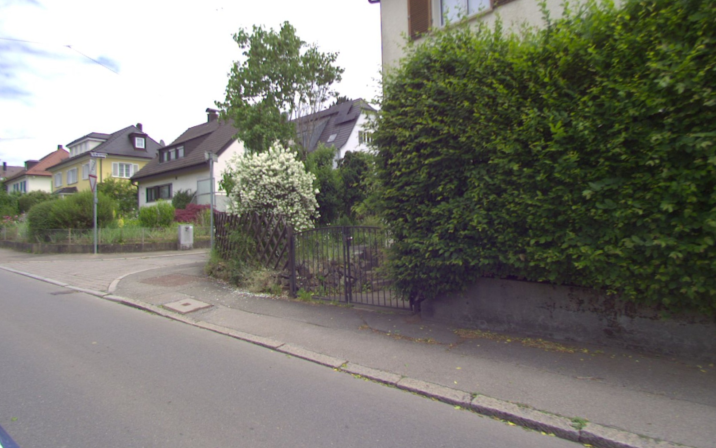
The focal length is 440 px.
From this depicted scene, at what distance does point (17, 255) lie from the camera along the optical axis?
64.8 feet

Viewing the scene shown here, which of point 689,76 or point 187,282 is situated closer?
point 689,76

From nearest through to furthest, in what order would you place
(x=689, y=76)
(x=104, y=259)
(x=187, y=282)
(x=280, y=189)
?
(x=689, y=76)
(x=280, y=189)
(x=187, y=282)
(x=104, y=259)

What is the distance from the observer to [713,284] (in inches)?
151

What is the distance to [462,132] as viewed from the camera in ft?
16.5

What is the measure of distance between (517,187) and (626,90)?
1299mm

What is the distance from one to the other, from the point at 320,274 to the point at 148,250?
1296 centimetres

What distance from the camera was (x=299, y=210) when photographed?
8396mm

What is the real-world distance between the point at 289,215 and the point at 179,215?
17.2 metres

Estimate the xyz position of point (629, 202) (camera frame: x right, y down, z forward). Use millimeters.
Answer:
(2492, -196, 4180)

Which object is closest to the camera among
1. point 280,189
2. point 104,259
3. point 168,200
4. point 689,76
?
point 689,76

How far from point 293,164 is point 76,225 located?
46.7 ft

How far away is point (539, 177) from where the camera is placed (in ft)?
15.0

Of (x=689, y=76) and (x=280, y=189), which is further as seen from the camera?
(x=280, y=189)

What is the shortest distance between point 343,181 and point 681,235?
443 inches

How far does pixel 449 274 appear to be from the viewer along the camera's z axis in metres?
5.34

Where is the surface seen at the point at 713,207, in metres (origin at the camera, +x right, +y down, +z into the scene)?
(2.91, -0.14, 3.77)

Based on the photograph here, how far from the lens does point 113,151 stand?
1586 inches

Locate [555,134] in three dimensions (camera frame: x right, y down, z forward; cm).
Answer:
(199, -88, 453)

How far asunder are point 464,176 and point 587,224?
4.50ft

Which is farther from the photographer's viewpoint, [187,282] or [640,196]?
[187,282]

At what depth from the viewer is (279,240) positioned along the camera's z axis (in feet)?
25.7

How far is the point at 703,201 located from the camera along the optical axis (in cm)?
381
